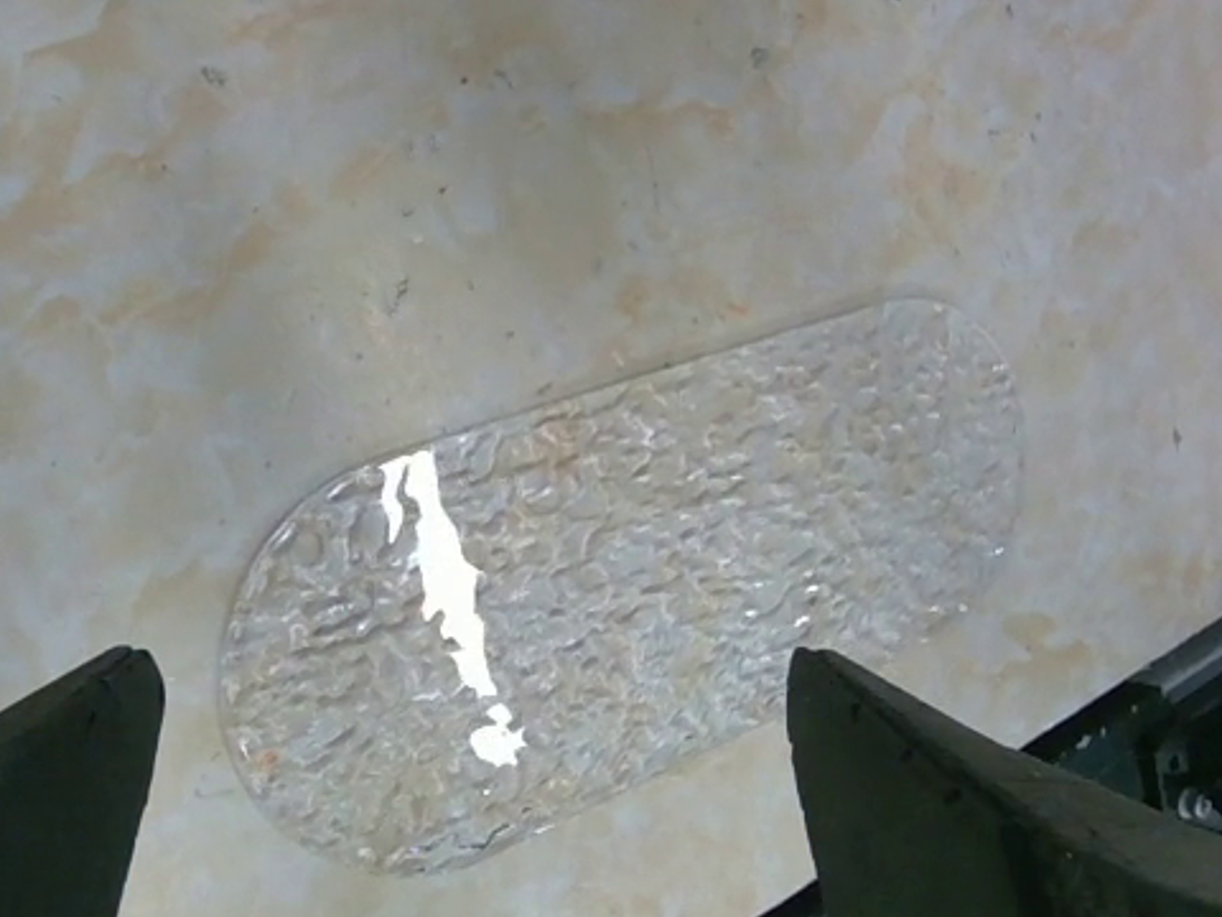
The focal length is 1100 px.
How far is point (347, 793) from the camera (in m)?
0.30
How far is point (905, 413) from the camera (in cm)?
37.0
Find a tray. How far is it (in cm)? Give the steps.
Position in the image: (798, 459)
Edges: (566, 398), (686, 758)
Apparent size = √((686 - 566)² + (758 - 398)²) = 379 px
Real size ≈ 12.0 cm
Depth = focal length · real size / apparent size = 1100 · 12.0 / 379 = 34.8 cm
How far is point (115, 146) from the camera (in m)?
0.26
